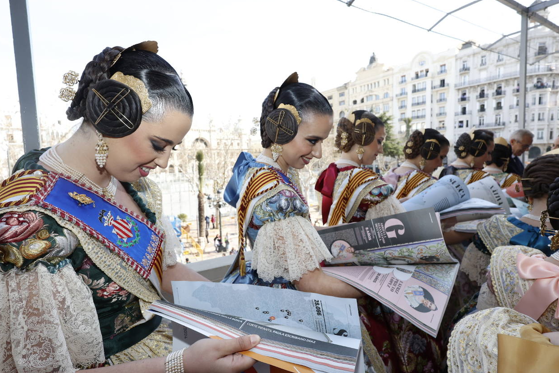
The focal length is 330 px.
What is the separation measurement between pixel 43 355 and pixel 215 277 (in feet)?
6.10

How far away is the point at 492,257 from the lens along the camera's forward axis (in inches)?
49.3

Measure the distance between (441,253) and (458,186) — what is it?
825mm

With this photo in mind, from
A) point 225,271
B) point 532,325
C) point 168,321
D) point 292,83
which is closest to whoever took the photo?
point 532,325

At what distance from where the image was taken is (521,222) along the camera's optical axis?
1.53 m

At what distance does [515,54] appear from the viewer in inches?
236

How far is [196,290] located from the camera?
97cm

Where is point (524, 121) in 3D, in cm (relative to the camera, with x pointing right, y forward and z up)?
(379, 512, 101)

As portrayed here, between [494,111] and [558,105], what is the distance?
509 centimetres

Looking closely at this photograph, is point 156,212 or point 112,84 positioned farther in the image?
point 156,212

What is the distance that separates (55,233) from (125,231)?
0.22 metres

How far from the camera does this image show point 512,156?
4.36m

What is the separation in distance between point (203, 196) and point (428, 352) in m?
9.09

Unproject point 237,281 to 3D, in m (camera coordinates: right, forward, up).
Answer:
(-0.19, 1.43, -0.41)

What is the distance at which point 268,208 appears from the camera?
3.99 feet

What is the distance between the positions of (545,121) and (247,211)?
17.2 metres

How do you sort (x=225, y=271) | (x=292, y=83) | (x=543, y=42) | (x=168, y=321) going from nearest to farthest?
(x=168, y=321)
(x=292, y=83)
(x=225, y=271)
(x=543, y=42)

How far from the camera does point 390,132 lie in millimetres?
17504

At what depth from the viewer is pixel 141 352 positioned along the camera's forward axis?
3.19 feet

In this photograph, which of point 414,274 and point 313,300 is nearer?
point 313,300

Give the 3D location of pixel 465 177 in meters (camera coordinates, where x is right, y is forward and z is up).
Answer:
(1.91, 3.39, 0.09)

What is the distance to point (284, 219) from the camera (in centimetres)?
120

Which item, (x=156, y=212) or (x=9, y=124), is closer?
(x=156, y=212)
